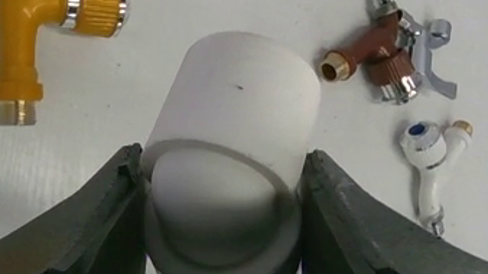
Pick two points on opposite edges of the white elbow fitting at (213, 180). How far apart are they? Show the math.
True size: about 3.2 cm
Endpoints: (146, 173), (295, 190)
Size in the image = sqrt((295 - 146)^2 + (190 - 173)^2) = 150 px
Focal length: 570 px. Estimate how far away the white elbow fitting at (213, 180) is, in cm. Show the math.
Distance from the camera = focal length * true size / size in the image = 570 * 3.2 / 150 = 12.2 cm
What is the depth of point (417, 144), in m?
0.508
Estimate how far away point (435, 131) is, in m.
0.510
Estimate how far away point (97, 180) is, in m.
0.116
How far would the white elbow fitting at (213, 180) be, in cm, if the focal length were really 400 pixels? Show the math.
Distance from the camera = focal length * true size / size in the image = 400 * 3.2 / 150 = 8.5 cm
